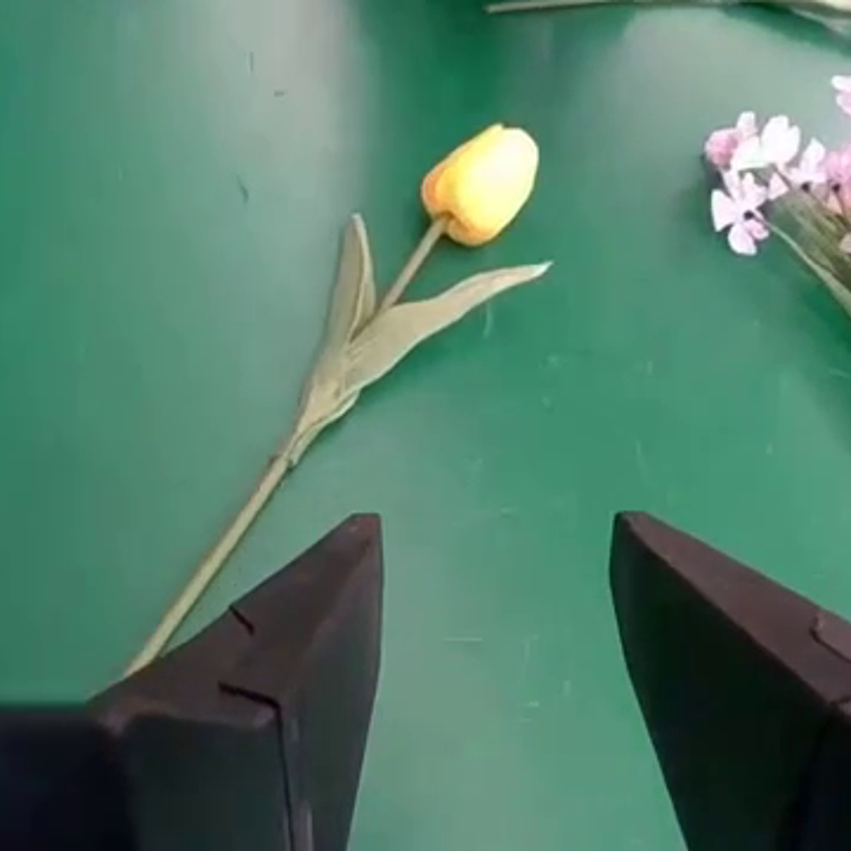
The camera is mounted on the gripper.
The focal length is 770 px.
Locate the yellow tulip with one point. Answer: (478, 180)
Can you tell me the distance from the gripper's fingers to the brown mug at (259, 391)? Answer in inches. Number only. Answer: Not in view
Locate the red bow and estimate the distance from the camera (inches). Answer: Not in frame
